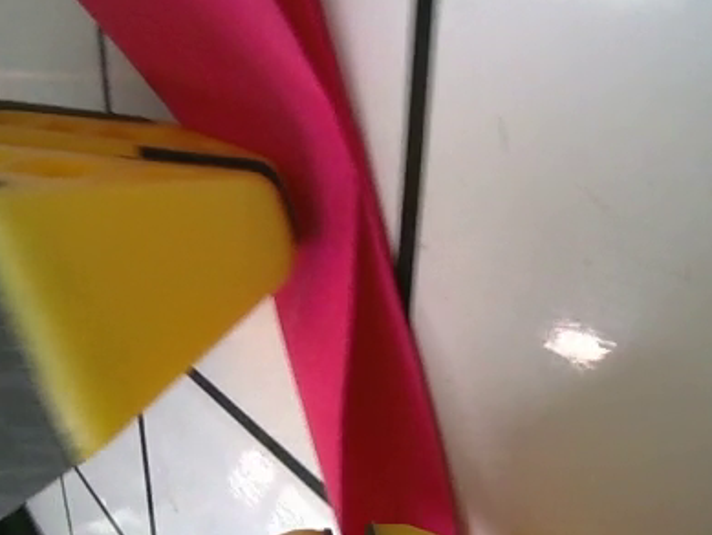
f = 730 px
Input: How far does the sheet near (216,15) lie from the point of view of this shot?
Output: 105 mm
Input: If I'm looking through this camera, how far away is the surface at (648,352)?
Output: 71 mm
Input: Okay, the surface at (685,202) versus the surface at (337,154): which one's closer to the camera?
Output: The surface at (685,202)
